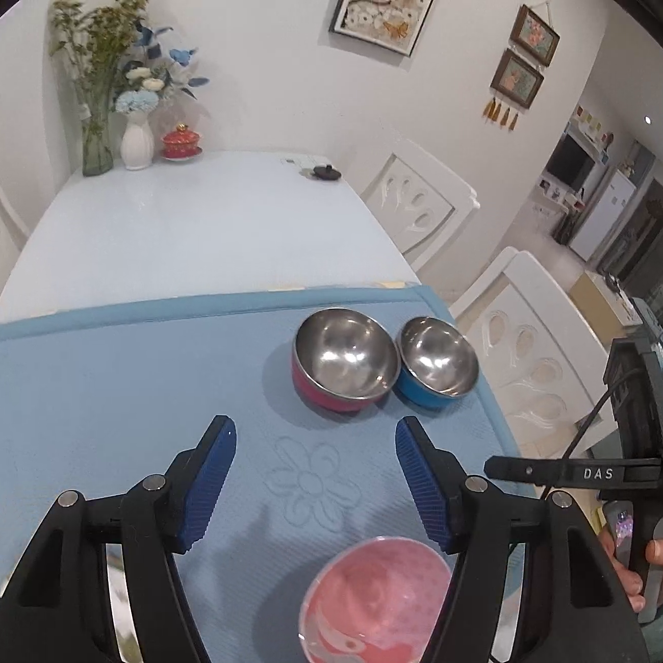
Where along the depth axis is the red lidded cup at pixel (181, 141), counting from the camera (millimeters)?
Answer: 622 mm
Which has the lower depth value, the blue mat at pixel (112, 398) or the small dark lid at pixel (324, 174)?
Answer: the blue mat
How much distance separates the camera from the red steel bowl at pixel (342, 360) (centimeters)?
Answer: 36.5 cm
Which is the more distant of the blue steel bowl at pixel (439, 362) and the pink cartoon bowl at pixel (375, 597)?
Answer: the blue steel bowl
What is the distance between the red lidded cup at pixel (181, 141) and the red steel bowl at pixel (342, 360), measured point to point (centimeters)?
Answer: 69.0 cm
